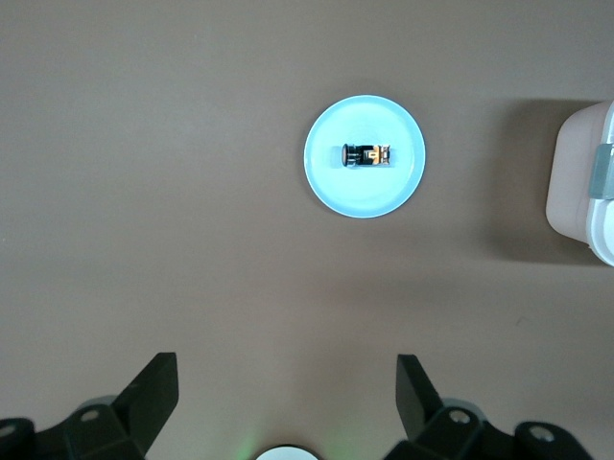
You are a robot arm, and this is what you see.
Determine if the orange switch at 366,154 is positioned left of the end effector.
no
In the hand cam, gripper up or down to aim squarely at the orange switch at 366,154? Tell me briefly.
Go up.
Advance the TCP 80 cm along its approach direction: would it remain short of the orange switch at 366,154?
no
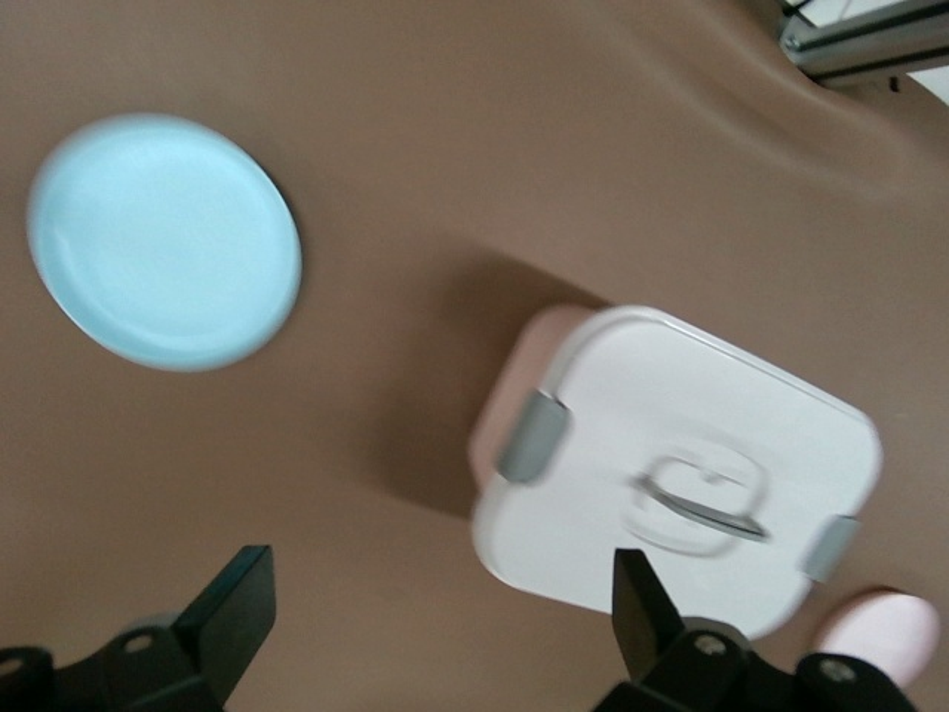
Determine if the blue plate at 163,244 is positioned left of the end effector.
yes
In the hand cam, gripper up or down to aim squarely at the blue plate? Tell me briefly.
Go up.
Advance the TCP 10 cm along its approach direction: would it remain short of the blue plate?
yes
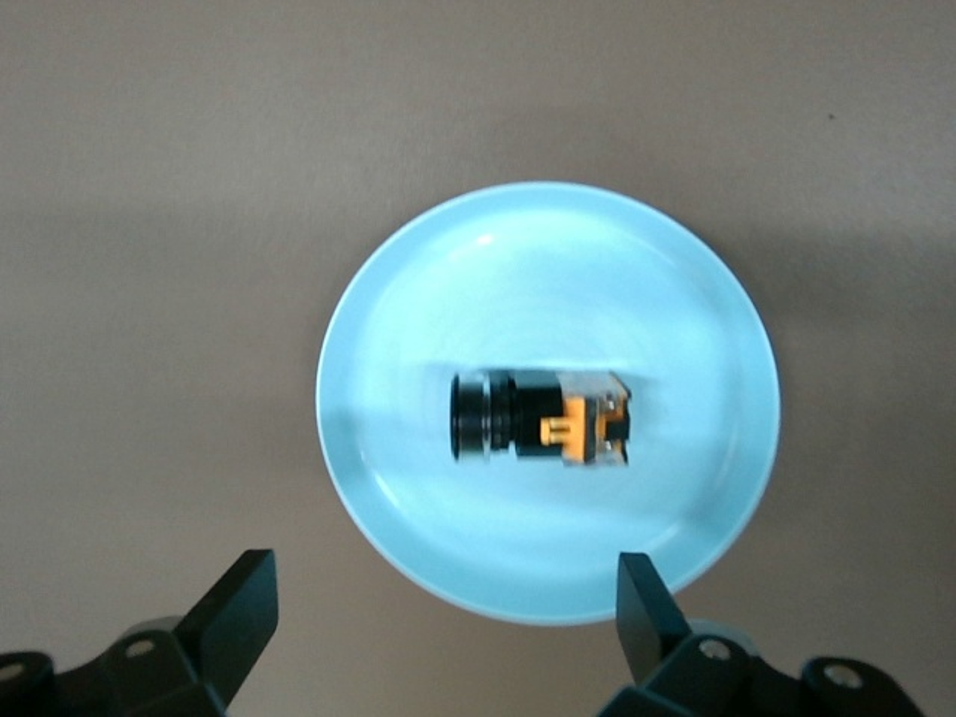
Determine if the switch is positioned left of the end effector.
no
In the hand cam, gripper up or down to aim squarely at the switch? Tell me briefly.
Go up.
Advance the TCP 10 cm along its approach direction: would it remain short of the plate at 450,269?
no
